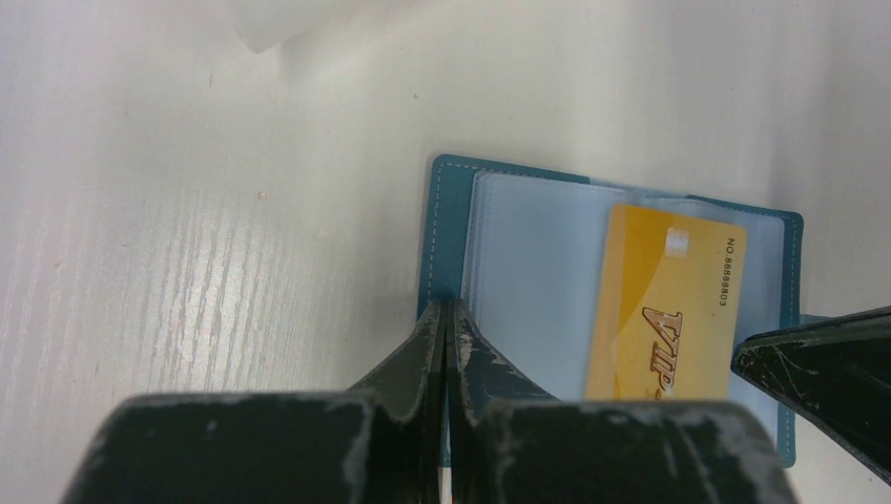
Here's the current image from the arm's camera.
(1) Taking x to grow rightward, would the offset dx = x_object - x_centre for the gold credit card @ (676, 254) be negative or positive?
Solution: positive
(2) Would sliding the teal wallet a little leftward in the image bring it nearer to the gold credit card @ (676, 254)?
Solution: no
